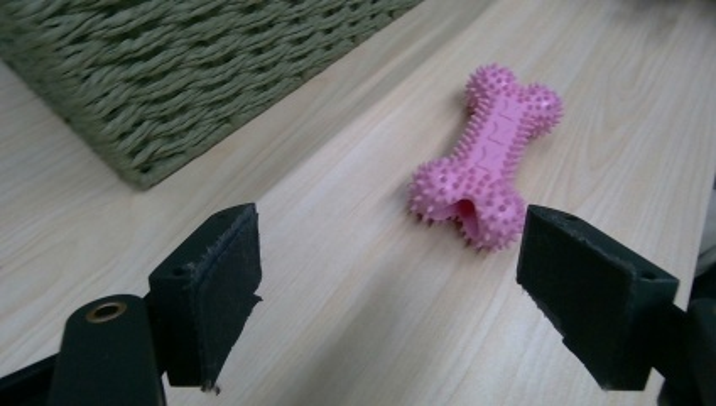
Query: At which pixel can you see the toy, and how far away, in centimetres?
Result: (488, 161), 18.0 cm
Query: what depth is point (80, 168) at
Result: 18.4 cm
